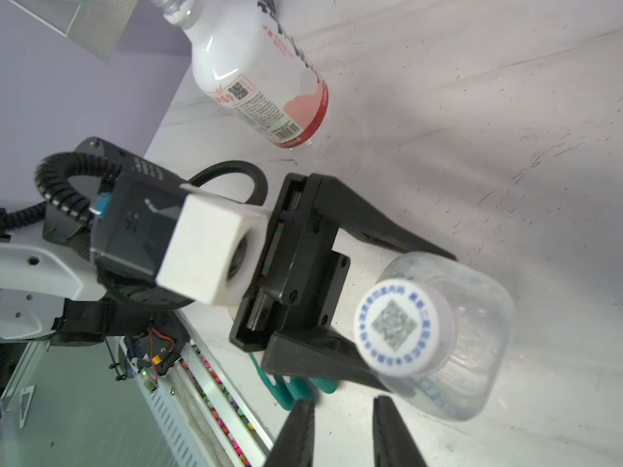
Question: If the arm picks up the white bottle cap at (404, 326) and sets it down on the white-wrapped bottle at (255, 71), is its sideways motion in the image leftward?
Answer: yes

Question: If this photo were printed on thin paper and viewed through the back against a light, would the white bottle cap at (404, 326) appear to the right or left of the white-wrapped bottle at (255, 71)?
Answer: left

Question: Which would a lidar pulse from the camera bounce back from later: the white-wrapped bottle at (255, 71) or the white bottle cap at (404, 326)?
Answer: the white-wrapped bottle

